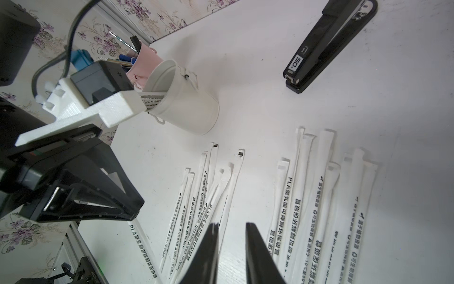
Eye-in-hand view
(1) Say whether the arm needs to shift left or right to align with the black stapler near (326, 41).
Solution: Right
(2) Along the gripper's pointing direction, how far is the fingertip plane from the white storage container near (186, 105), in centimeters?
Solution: 20.2 centimeters
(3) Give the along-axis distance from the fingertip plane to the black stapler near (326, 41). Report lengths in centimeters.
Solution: 18.1 centimeters
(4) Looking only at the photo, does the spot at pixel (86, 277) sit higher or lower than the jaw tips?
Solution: Lower
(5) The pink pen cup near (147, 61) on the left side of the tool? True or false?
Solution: True
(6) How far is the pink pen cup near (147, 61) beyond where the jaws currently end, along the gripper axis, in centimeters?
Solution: 35.7 centimeters
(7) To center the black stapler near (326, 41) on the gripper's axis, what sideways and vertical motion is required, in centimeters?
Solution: Right by 12.7 centimeters / up by 10.4 centimeters
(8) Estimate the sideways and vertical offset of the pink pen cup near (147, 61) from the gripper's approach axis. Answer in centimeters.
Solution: Left by 19.8 centimeters / up by 7.6 centimeters
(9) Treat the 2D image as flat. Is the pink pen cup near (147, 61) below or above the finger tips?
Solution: Above
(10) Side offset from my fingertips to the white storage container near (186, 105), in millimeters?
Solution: Left by 73 millimeters
